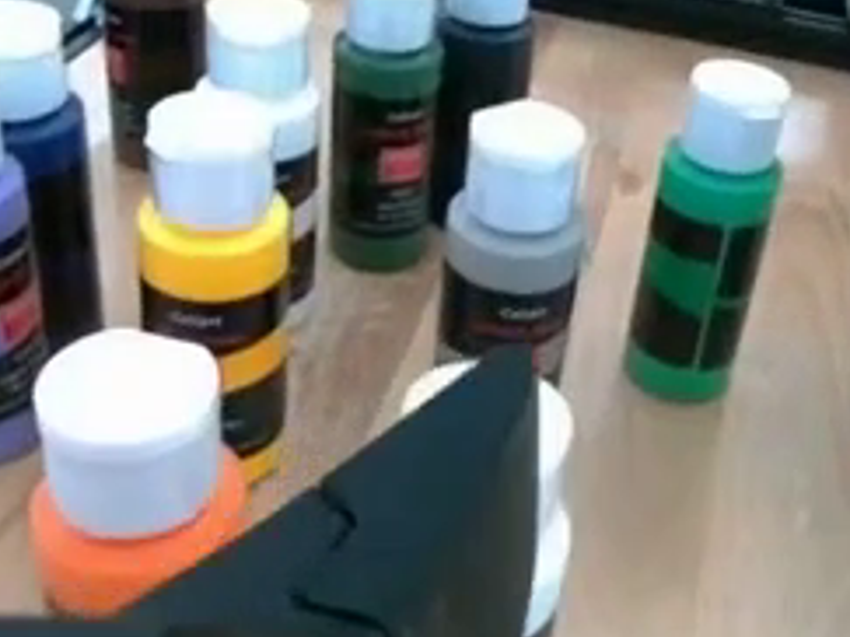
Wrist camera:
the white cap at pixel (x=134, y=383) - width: 2.5 cm
